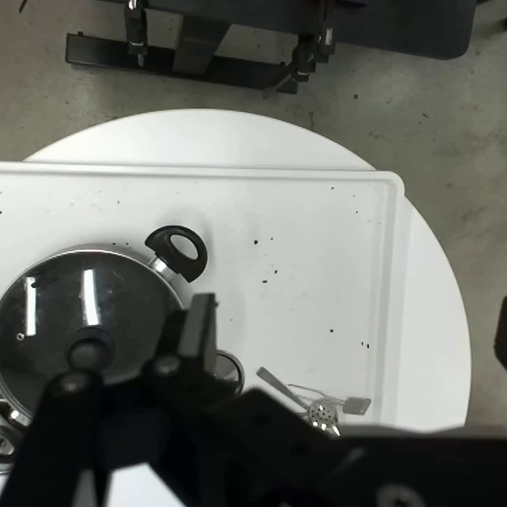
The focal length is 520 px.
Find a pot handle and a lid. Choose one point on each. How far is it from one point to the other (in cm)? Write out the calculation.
Pot handle: pixel (193, 266), depth ≈ 66.8 cm
Lid: pixel (53, 317), depth ≈ 66.0 cm
Offset across the image ≈ 18.9 cm
Depth offset = 66.8 - 66.0 = 0.8 cm
Total distance = sqrt(offset across the image^2 + depth offset^2) = sqrt(18.9^2 + 0.8^2) = 18.9 cm
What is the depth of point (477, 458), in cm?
9.1
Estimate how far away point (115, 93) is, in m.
1.525
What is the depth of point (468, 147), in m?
1.761
